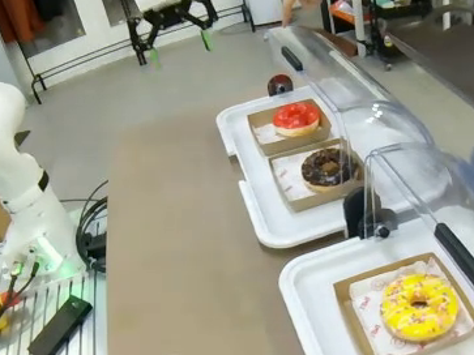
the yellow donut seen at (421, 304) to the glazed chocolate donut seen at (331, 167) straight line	31 centimetres
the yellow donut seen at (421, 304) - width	9 centimetres
